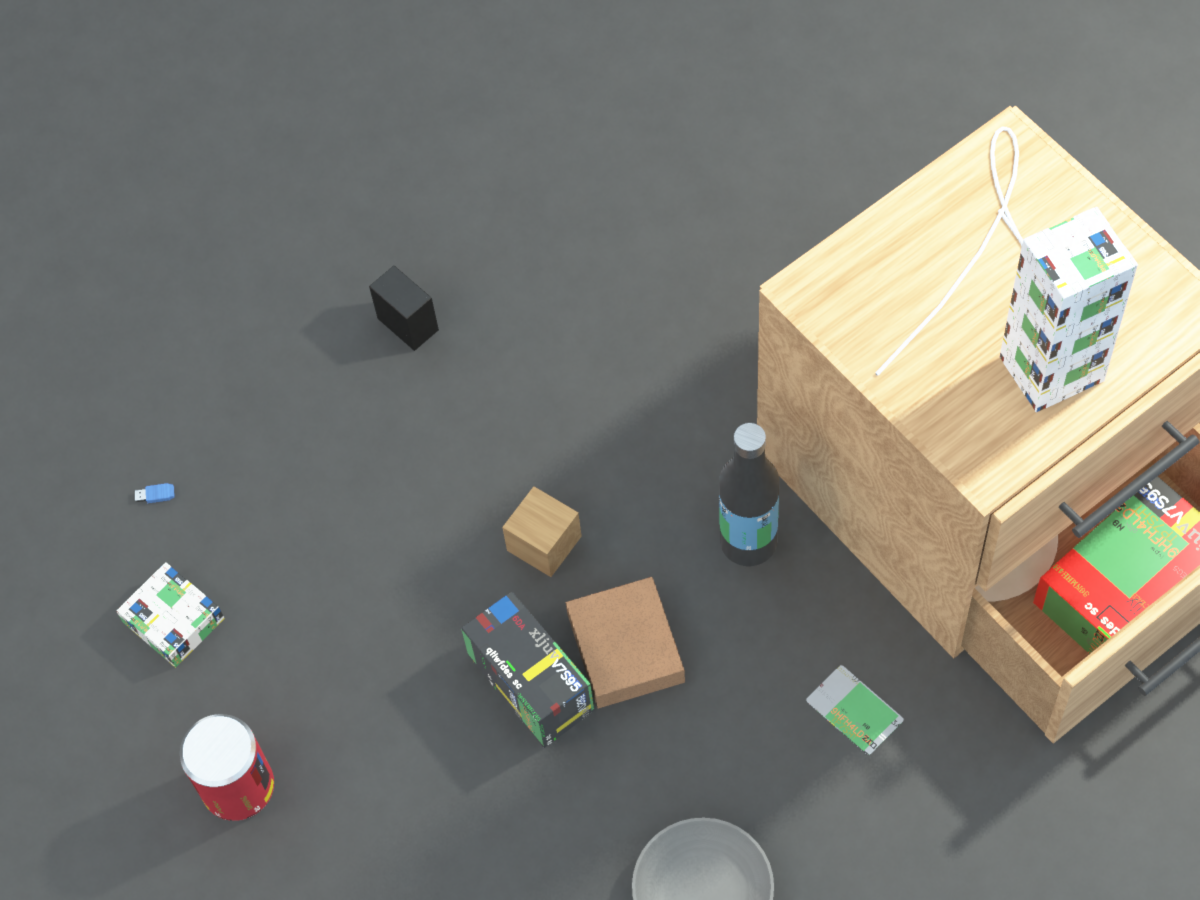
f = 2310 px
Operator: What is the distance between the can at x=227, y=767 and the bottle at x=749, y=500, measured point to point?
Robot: 0.57 meters
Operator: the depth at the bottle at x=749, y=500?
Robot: 2.28 meters
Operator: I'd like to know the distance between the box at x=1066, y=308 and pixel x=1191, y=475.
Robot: 0.50 meters
